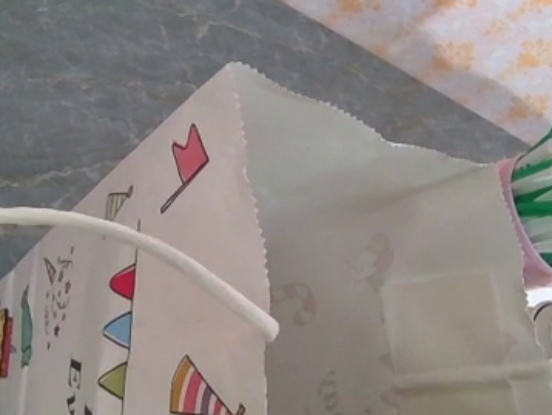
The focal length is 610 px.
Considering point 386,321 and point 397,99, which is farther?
point 397,99

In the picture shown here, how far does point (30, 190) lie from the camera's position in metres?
0.390

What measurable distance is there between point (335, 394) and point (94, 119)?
0.924 feet

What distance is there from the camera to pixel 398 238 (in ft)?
0.746

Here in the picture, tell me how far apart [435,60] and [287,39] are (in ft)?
0.671

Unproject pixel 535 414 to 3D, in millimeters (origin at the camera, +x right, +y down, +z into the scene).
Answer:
(79, 63, 187)

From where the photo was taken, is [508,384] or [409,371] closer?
[508,384]

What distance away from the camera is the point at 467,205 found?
0.685 feet

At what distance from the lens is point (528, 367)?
19.0cm

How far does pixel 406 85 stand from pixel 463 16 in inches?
3.61

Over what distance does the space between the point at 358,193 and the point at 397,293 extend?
4.1 centimetres

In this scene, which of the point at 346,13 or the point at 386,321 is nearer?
the point at 386,321

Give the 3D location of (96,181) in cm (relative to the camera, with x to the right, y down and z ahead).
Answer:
(-12.7, -1.8, 42.2)

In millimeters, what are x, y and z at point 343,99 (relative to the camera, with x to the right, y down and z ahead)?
(66, -108, 621)

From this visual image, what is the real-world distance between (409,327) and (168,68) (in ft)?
1.119

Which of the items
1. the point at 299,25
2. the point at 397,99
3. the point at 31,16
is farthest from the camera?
the point at 397,99

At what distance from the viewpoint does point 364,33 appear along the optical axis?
2.207 ft

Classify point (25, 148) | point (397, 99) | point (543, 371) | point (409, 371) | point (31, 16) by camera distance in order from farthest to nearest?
point (397, 99)
point (31, 16)
point (25, 148)
point (409, 371)
point (543, 371)

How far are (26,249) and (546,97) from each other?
2.115 ft

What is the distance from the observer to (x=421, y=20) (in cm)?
66.2

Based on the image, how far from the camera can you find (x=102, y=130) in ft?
1.440

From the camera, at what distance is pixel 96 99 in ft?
1.458

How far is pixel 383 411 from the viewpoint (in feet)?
0.762
